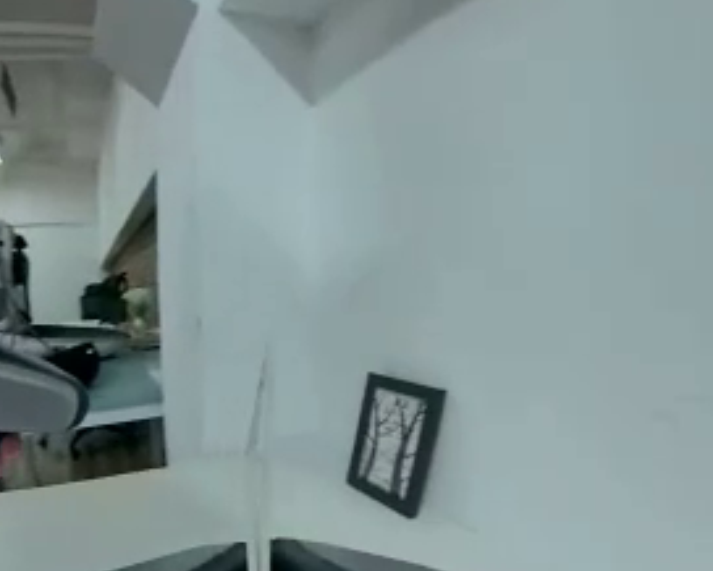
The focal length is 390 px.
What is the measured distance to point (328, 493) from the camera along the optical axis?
45.8cm

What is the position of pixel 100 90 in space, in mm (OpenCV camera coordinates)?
(-2462, -2095, 3375)

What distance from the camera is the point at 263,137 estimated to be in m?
0.601

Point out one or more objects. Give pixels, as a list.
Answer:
- card (258, 472)

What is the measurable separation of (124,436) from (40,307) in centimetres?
284.5

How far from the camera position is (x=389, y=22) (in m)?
0.493

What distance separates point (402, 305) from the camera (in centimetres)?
49.1

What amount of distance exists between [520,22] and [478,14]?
5.4 cm

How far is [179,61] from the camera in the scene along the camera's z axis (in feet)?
2.167

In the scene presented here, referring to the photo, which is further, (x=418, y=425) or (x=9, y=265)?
(x=9, y=265)

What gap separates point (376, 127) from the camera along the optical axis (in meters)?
0.524

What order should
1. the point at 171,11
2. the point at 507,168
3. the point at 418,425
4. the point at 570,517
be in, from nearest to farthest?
the point at 570,517 < the point at 507,168 < the point at 418,425 < the point at 171,11

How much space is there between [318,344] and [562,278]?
394 millimetres

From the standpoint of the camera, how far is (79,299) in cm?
414.6

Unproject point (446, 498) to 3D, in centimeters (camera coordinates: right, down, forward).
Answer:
(11.1, 23.6, 41.4)

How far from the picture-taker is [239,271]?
57.4 centimetres

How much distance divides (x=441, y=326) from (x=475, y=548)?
9.43 inches

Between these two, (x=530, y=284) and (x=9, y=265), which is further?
(x=9, y=265)
